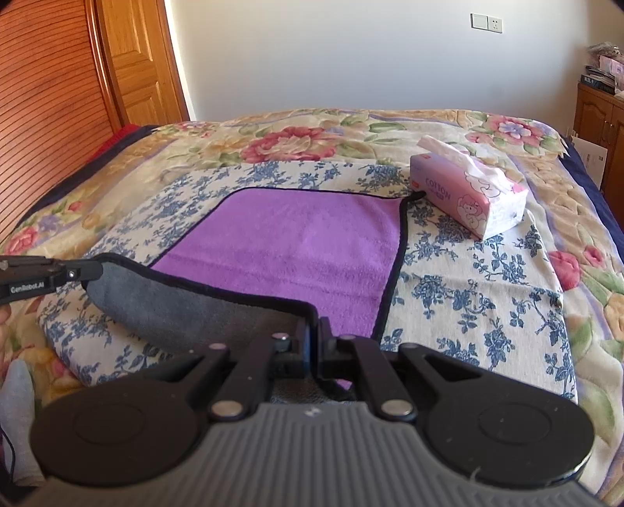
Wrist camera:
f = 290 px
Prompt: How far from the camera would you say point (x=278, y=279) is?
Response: That's 11.3 inches.

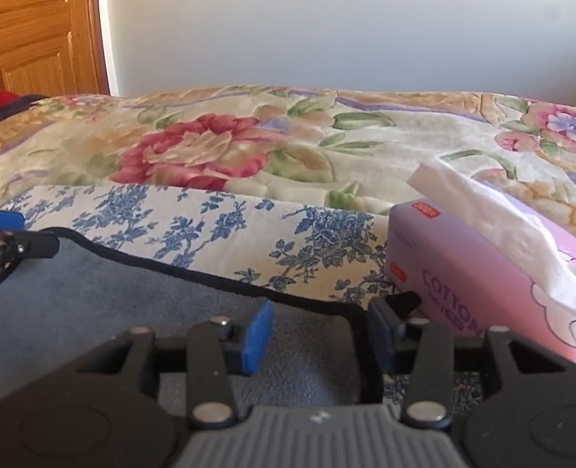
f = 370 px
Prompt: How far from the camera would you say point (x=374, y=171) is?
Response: That's 16.1 inches.

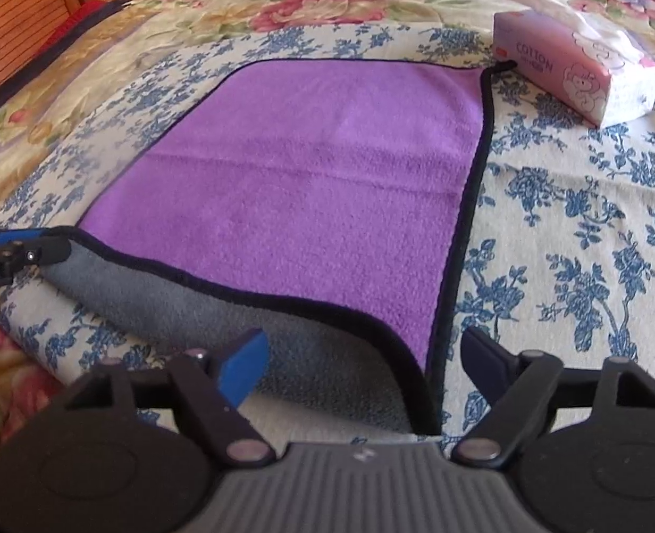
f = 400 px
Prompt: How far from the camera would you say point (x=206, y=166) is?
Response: That's 11.4 inches.

